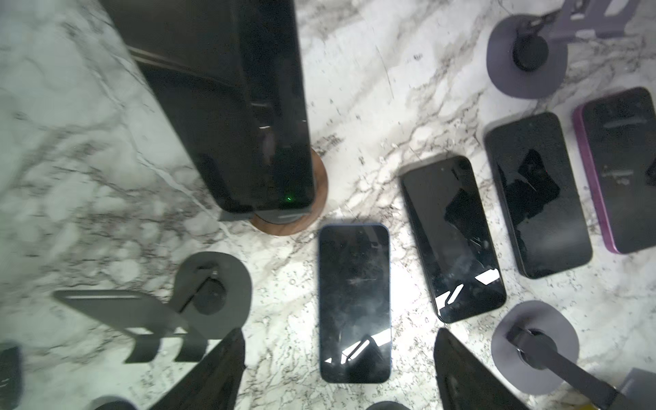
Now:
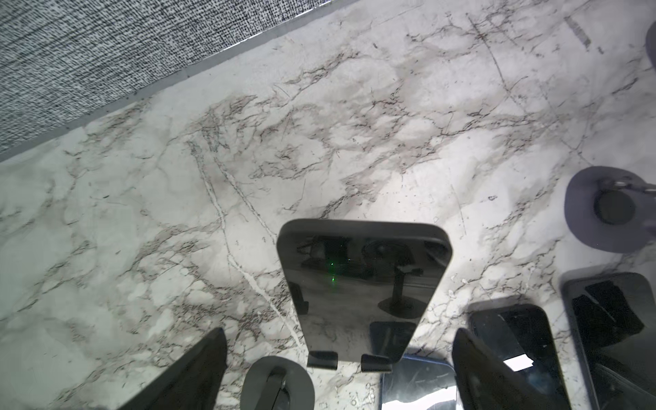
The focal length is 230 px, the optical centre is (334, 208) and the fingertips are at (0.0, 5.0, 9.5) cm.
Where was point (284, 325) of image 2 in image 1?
[210, 218]
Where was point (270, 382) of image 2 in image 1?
[197, 274]
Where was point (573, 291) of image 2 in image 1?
[494, 137]
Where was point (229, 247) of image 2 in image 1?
[135, 144]
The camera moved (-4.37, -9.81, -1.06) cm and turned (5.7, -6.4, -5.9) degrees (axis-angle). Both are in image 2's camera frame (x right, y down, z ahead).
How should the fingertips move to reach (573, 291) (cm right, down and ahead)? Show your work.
Match in image 1: (494, 137)
Lens distortion: small, but non-square pixels can throw off triangulation
Depth by eye ~ 21.6 cm
Right of the camera ~ 22.5 cm
Down from the camera ~ 7.3 cm
Offset = (right, down, depth) - fingertips = (22.5, 7.3, 21.6) - (0.0, 5.0, 9.5) = (22.5, 2.3, 12.1) cm
Would the fingertips close on that exact spot? no
